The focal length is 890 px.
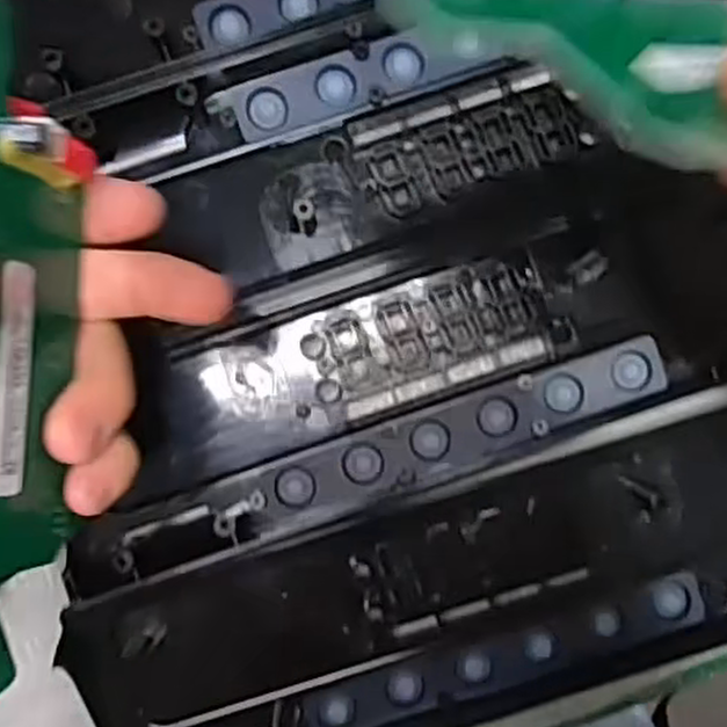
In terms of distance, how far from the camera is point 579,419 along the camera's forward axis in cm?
27.3

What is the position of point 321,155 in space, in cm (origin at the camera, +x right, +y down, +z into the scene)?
(-1.3, -6.4, 27.9)

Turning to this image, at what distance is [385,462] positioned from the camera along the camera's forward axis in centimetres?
27.2

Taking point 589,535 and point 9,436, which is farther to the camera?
point 589,535

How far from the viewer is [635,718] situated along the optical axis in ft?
1.647

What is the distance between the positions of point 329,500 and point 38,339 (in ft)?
0.336

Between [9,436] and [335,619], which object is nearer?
[9,436]

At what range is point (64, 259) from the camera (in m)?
0.214

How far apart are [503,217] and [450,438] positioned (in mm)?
71

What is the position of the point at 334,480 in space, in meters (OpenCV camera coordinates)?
(-0.009, 0.036, 0.271)

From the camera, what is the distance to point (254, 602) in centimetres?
26.9

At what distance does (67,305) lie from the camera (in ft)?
0.710

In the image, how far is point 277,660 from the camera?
26.9cm

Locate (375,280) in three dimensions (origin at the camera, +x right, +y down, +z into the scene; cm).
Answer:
(0.4, -2.6, 27.7)

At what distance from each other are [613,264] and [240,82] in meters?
0.127

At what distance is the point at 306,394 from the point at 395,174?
73 mm

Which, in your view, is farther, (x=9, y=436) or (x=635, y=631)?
(x=635, y=631)

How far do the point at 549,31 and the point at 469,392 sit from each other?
11.3 cm

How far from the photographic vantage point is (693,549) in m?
0.273

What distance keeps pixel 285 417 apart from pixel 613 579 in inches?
4.52

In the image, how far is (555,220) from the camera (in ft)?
0.913
